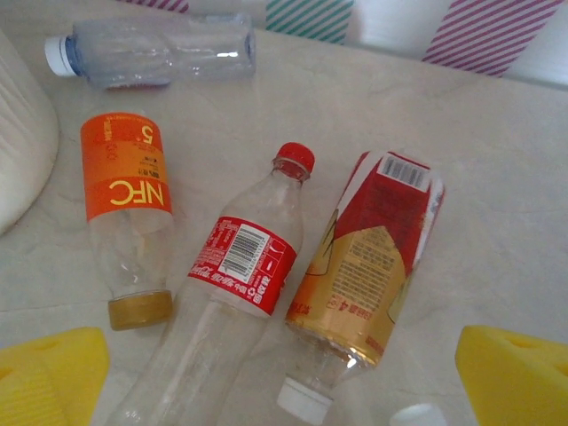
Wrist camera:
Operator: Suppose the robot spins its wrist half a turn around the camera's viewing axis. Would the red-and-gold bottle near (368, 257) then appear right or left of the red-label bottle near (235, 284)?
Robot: left
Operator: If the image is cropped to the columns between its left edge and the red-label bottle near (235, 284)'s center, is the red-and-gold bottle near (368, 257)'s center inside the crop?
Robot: no
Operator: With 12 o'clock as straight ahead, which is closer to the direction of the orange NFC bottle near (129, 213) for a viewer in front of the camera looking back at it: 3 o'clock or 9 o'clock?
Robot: 3 o'clock
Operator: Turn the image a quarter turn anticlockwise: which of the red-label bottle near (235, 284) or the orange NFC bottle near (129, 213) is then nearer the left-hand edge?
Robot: the orange NFC bottle
